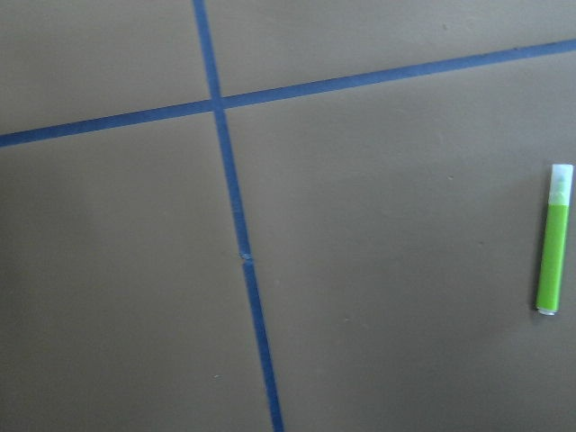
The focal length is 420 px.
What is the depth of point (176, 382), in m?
0.37
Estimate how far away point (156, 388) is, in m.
0.36
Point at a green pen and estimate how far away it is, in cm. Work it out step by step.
Position in the image: (553, 238)
Endpoints: (545, 314), (563, 165)
Size in the image = √((563 − 545)² + (314 − 165)²) = 150 px
Physical size ≈ 13.5 cm
Depth = focal length × physical size ÷ size in the image = 420 × 13.5 ÷ 150 = 37.8 cm
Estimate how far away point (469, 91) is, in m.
0.37
